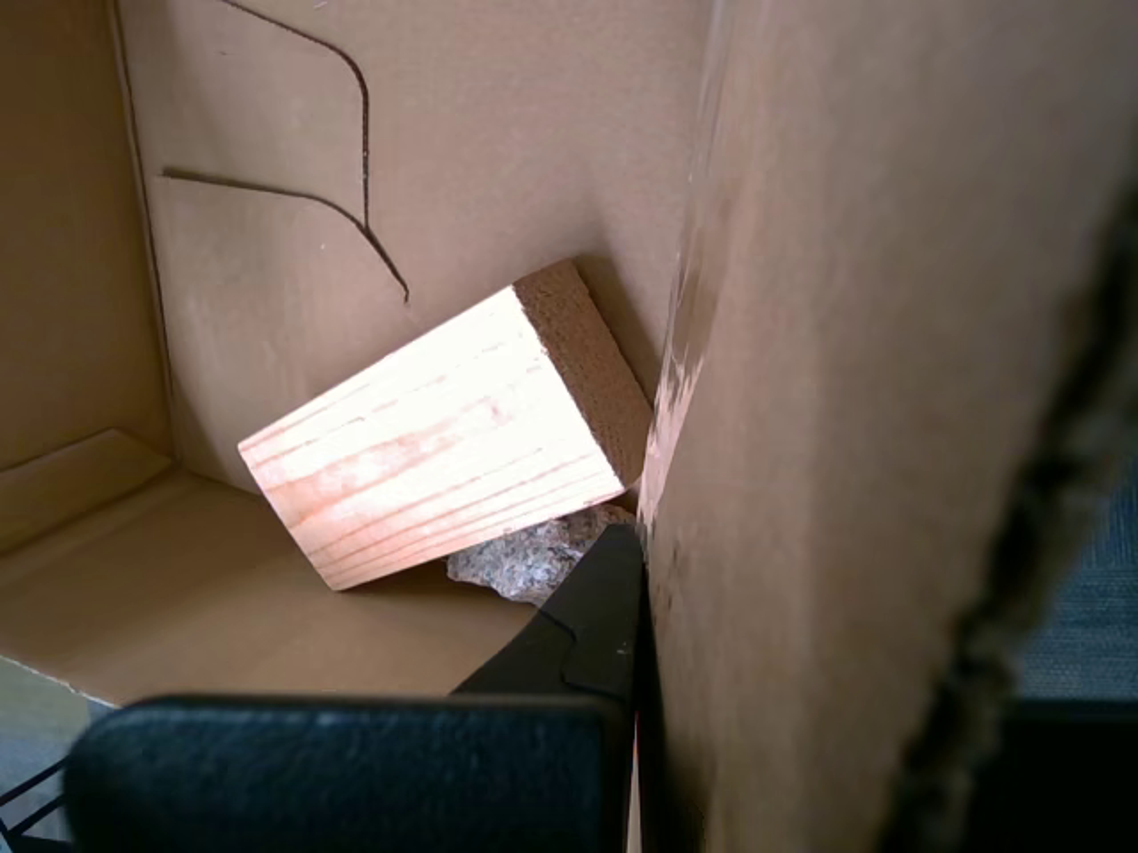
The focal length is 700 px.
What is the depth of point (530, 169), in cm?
19.2
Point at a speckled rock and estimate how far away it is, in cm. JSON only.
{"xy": [523, 564], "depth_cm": 20.8}
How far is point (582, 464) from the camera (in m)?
0.170
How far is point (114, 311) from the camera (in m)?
0.249
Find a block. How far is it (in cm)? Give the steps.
Location: (504, 422)
Edge pixels: (400, 349), (502, 532)
Apparent span = sqrt((502 - 400)**2 + (532 - 349)**2) = 210 px
Physical span ~ 5.7 cm
Depth = focal length * physical span / apparent span = 700 * 5.7 / 210 = 19.0 cm
